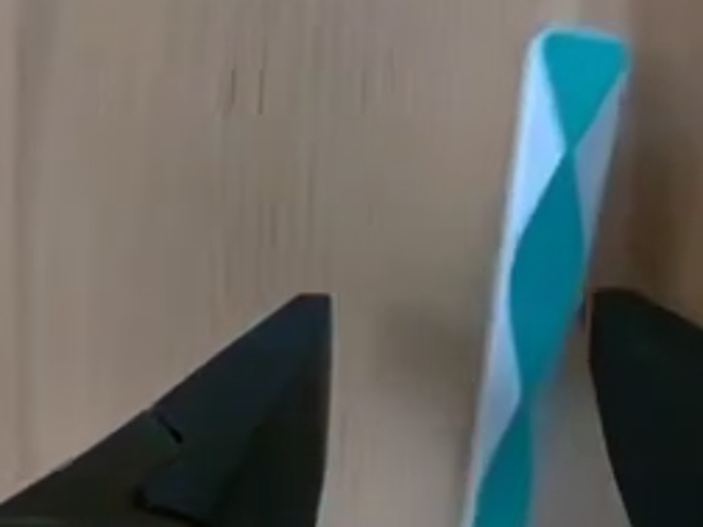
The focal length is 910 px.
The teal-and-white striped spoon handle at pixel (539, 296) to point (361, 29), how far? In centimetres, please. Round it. ~4 cm
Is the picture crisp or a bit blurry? A bit blurry
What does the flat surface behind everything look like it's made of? It looks like pale wood, or something with a wood finish.
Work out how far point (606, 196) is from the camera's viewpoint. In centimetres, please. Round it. ~11 cm
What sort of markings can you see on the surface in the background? It has fine streaks of grain with a few short darker flecks.
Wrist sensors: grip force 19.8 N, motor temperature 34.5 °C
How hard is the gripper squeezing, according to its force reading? 19.8 N
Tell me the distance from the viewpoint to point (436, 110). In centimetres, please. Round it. ~11 cm
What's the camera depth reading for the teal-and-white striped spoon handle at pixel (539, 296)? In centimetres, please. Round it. ~10 cm
